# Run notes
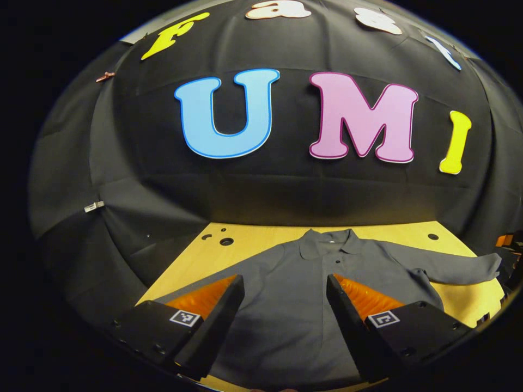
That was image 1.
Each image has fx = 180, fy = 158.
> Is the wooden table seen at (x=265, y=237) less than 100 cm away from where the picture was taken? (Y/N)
Y
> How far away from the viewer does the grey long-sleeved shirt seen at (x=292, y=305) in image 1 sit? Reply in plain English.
It's 31.6 cm away.
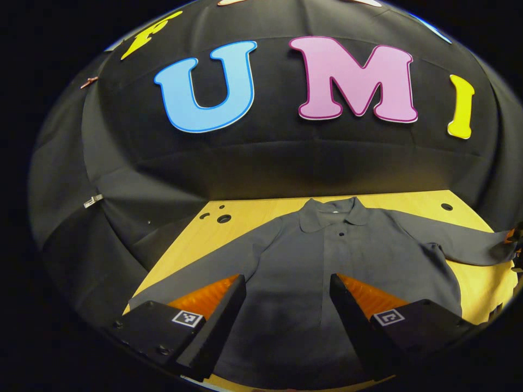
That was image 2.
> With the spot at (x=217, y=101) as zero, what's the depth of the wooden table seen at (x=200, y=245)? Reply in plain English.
I'd say 9.2 cm.
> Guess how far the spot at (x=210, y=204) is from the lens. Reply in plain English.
The depth is 73.2 cm.
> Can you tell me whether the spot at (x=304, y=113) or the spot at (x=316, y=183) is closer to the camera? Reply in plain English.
That's the spot at (x=304, y=113).
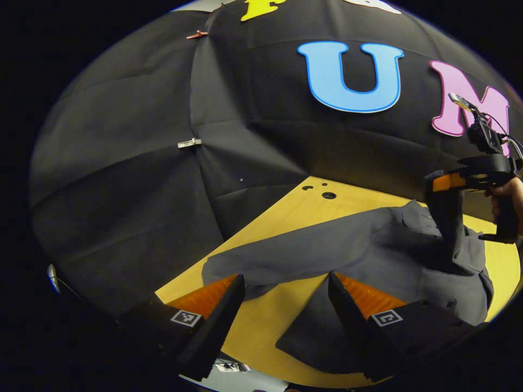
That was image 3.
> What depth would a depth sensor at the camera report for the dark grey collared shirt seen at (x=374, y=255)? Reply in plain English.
The camera is 31.1 cm from the dark grey collared shirt seen at (x=374, y=255).
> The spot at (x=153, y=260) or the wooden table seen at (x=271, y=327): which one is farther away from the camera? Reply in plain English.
It would be the spot at (x=153, y=260).
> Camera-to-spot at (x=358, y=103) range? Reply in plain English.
Roughly 39.1 cm.
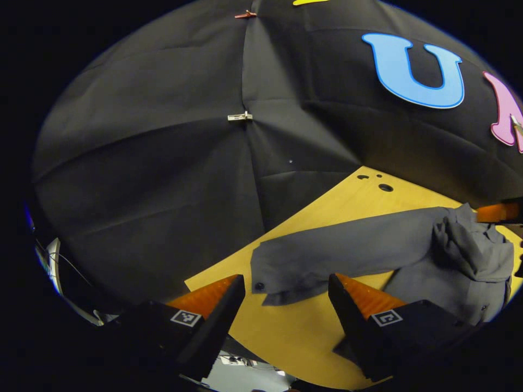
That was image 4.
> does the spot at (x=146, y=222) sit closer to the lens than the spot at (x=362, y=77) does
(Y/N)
N
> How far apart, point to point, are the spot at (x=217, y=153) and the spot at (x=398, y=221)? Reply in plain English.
Straight line: 60.8 cm.
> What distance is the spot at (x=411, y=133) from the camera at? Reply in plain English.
Roughly 36.4 cm.
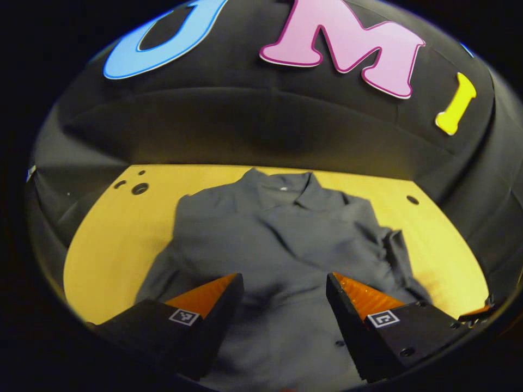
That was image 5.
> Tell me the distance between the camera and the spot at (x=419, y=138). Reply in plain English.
The depth is 32.9 cm.
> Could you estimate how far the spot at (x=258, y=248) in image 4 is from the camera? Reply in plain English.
31.2 cm, roughly.
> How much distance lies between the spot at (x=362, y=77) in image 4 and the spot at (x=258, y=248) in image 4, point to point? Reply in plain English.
My estimate is 63.4 cm.
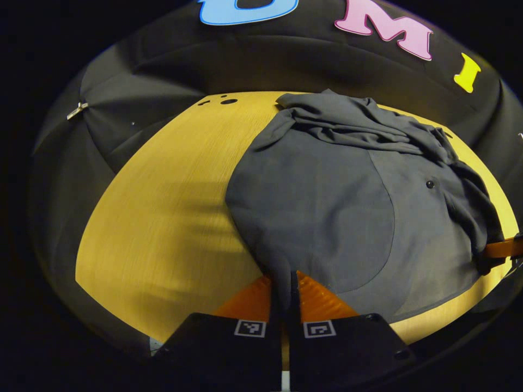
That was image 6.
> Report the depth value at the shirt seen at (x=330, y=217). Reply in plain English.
It's roughly 16.6 cm from the lens.
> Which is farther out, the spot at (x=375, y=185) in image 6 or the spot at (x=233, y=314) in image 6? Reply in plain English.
The spot at (x=375, y=185) in image 6 is deeper.
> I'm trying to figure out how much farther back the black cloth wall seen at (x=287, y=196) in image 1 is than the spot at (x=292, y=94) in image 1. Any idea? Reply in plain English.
17.8 cm.
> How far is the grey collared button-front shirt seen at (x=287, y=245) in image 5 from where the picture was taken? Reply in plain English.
Depth: 28.2 cm.
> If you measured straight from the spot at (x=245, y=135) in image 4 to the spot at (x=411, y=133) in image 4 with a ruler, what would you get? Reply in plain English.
Straight line: 59.0 cm.
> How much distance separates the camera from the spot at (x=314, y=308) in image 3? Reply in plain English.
About 22.7 cm.
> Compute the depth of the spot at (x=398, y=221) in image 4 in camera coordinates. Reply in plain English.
It's about 31.9 cm away.
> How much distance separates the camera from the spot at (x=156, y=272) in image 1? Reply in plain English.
64.8 cm or so.
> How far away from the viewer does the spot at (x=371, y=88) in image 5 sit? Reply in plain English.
Depth: 24.9 cm.
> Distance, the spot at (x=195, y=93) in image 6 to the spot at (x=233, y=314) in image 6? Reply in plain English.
Approximately 74.1 cm.
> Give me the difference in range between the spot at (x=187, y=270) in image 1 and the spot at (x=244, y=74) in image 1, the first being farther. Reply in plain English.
Roughly 8.6 cm farther from the camera.
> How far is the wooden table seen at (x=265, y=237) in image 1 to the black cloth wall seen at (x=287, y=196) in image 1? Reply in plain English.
Roughly 19.1 cm in a straight line.
